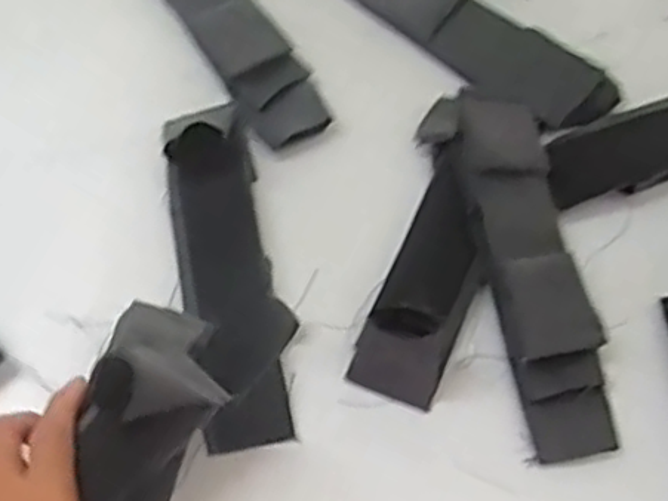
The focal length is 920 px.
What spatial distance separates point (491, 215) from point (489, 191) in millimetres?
14

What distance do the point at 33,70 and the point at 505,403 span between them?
39.8 centimetres

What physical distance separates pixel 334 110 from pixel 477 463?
8.58 inches

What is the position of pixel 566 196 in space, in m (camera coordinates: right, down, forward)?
(0.129, -0.030, 0.511)

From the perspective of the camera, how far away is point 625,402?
466 millimetres

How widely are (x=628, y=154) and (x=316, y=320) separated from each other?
20.0cm

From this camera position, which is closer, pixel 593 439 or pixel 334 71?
pixel 593 439

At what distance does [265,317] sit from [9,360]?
0.440ft

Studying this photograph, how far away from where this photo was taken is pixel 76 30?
2.094 feet

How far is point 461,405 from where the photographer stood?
46.5 cm

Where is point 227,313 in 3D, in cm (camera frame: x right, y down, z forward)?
(-5.6, 3.3, 48.1)

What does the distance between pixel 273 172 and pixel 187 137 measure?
2.35 inches

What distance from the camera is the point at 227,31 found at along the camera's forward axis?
0.56m

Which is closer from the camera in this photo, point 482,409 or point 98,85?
point 482,409

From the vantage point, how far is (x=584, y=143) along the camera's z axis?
52.5cm

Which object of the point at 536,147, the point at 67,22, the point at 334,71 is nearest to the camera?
the point at 536,147

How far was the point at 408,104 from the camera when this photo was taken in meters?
0.54

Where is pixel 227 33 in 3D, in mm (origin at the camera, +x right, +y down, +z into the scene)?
(-65, -132, 555)

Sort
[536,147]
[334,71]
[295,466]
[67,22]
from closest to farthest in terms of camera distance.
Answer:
[295,466] < [536,147] < [334,71] < [67,22]

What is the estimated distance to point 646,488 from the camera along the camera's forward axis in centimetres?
44.9

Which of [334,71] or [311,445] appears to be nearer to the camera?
[311,445]

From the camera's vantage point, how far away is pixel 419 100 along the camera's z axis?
21.37 inches

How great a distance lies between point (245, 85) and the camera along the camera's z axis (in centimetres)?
53.9
